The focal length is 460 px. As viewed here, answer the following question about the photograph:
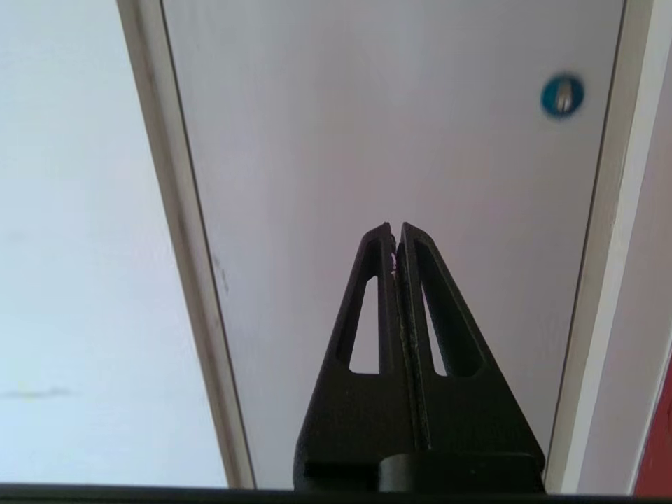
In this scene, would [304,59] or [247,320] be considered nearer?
[304,59]

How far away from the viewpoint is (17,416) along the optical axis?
0.74 meters

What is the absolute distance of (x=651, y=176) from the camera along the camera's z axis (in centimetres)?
52.0

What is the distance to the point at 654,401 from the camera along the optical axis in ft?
2.05

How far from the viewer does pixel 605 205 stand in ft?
1.86

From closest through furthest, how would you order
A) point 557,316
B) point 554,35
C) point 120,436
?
1. point 554,35
2. point 557,316
3. point 120,436

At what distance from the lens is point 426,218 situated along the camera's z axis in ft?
1.95

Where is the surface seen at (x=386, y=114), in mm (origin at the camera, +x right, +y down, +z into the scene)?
(60, -164, 548)

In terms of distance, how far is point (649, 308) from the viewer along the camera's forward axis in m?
0.57

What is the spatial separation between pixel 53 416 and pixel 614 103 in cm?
91.0

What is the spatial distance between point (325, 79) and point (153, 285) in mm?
353

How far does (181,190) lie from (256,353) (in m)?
0.26

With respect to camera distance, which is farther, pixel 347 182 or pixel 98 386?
pixel 98 386

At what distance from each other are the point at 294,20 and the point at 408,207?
0.26 meters

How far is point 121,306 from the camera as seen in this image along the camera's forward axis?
2.119ft

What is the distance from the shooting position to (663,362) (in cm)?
60.0

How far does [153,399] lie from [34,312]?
0.682 feet

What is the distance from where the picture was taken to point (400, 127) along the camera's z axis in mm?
552

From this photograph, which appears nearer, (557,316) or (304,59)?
(304,59)

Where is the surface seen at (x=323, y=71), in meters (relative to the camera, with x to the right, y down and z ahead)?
(-0.015, -0.209, 0.534)

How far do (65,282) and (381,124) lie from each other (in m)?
0.47

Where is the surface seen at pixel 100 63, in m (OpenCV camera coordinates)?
(-0.265, -0.213, 0.528)

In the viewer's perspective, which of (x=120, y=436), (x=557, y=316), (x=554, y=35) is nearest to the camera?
(x=554, y=35)
